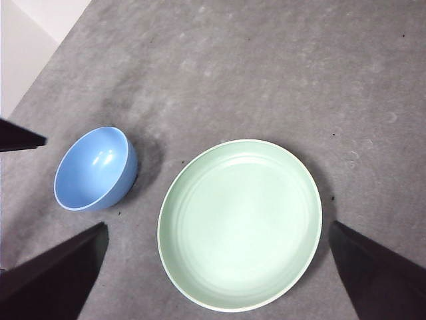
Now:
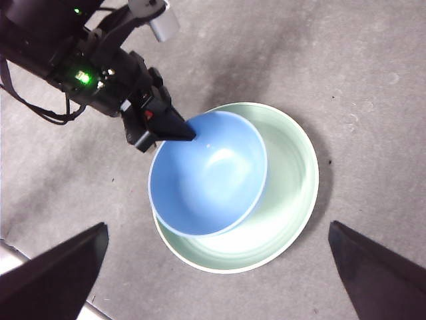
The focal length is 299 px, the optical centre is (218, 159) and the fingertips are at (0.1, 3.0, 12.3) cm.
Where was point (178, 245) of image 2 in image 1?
[183, 281]
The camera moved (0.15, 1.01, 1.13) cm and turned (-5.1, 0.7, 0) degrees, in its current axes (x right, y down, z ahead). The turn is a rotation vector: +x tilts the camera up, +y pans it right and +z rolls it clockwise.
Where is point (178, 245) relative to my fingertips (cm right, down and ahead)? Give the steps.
Same point in image 1: (183, 281)
Lens distortion: small
Without the rotation = (183, 281) rotated by (5.1, -0.7, 0) degrees = (180, 251)
Shift in y = 251 - 245 = 6 px, too small to triangulate
Depth ≈ 34.4 cm
Right of the camera = (x - centre x) · depth / focal length = (178 - 218) · 34.4 / 299 = -4.6 cm
Down from the camera = (y - centre y) · depth / focal length = (245 - 159) · 34.4 / 299 = 9.9 cm
Offset = (right, down, depth) - fingertips = (-4.6, 9.9, 34.4) - (0.1, 3.0, 12.3) = (-4.7, 6.9, 22.1) cm
Is that point where the fingertips would close? no
